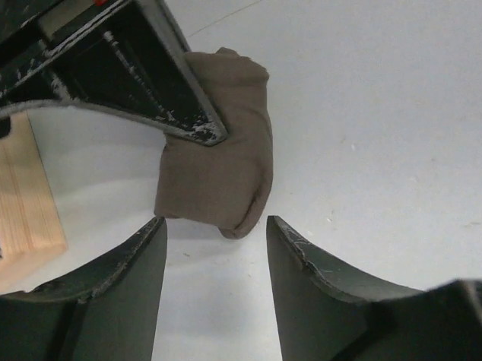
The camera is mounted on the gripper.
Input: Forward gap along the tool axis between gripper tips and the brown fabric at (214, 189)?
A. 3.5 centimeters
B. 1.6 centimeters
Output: A
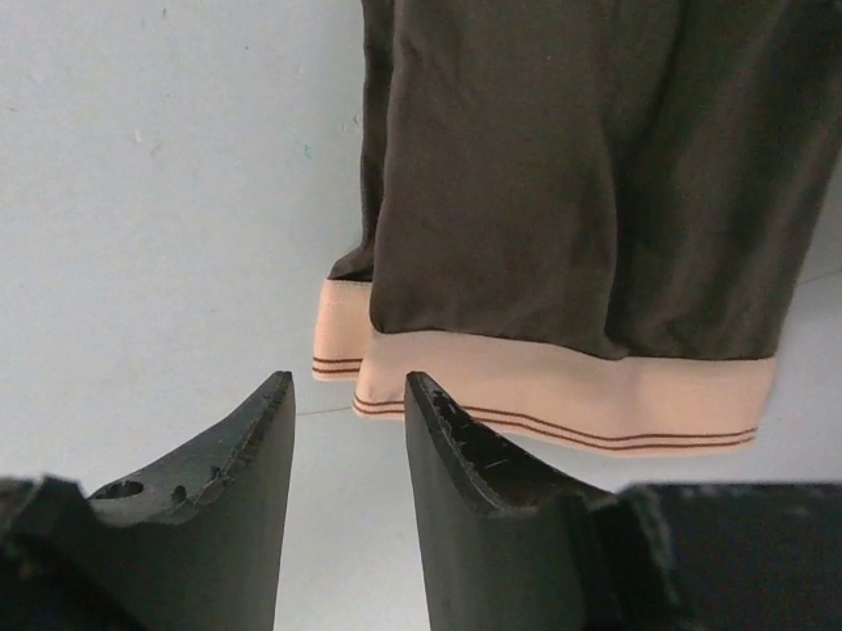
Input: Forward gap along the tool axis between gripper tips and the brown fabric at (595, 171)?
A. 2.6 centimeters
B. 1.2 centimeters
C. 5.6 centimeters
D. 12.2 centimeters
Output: C
